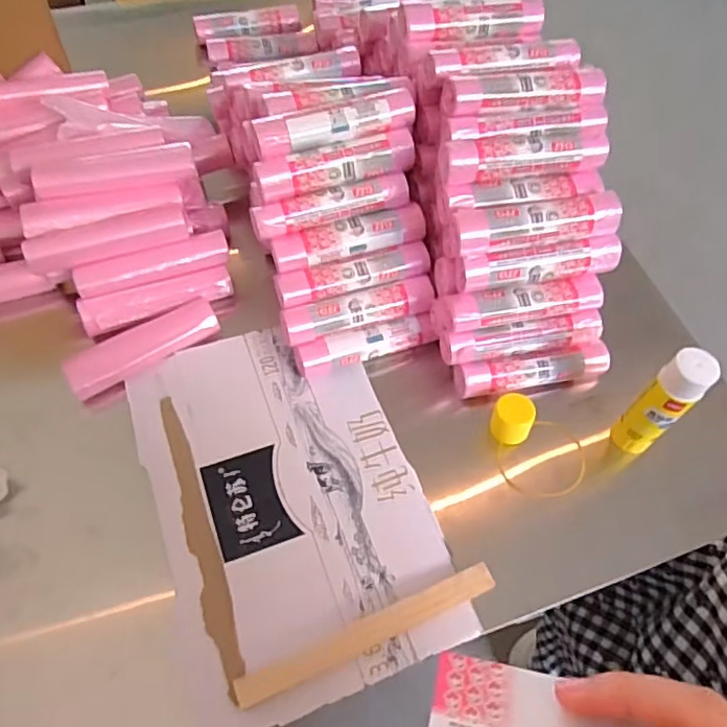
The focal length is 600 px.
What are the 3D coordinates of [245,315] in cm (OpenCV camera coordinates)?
(-10.8, -4.3, 55.2)

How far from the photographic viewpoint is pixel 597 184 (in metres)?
0.45

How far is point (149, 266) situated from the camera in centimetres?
48.8

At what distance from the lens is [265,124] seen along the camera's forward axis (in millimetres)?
432

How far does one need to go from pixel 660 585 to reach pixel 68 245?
0.54m

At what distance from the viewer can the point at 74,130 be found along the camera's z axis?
506 millimetres

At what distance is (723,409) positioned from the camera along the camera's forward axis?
484mm

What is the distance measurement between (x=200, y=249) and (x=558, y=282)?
0.944 ft

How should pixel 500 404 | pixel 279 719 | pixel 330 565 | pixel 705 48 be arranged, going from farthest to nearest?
pixel 705 48, pixel 500 404, pixel 330 565, pixel 279 719

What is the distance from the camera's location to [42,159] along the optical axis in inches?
19.01

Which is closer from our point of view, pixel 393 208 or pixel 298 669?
pixel 298 669

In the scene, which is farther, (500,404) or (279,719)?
(500,404)

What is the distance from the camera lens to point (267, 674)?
0.37m

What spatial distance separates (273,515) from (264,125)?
27.7 cm

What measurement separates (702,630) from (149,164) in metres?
0.53

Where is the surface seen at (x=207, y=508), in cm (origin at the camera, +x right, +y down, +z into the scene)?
(-11.0, 10.2, 42.4)

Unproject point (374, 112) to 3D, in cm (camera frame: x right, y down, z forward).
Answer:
(0.8, -18.7, 45.0)

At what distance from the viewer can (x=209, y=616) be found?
0.39 meters

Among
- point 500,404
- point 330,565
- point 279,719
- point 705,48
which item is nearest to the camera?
point 279,719

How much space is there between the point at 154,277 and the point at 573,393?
356mm

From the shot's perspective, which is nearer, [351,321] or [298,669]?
[298,669]

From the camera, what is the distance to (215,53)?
667 millimetres

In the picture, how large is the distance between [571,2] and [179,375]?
1.89 m
